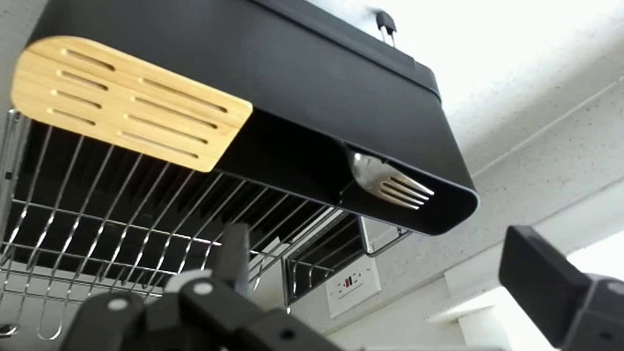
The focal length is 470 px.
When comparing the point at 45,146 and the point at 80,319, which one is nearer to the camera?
the point at 80,319

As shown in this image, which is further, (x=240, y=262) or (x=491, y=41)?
(x=491, y=41)

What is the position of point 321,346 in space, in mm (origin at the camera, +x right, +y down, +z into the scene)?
(2, 32, 88)

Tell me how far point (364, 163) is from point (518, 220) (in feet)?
1.139

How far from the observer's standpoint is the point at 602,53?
0.506 meters

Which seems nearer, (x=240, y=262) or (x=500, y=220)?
(x=240, y=262)

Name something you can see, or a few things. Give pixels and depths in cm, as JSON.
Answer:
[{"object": "silvery fork", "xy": [388, 179], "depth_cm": 31.4}, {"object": "slotted wooden lid", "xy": [131, 101], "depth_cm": 23.3}, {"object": "black holder", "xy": [270, 60], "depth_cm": 28.4}]

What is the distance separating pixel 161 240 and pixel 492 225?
0.403 m

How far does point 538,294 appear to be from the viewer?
141 millimetres

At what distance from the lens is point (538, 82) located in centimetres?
52.9

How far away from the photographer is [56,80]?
218 mm

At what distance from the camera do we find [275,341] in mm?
88

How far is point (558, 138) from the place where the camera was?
57.2 centimetres

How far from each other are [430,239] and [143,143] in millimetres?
502

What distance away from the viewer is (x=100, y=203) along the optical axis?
0.463m

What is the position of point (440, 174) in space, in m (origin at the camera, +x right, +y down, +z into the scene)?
(0.084, -0.001, 0.317)

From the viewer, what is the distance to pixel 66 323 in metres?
0.879

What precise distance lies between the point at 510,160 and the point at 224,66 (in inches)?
18.46
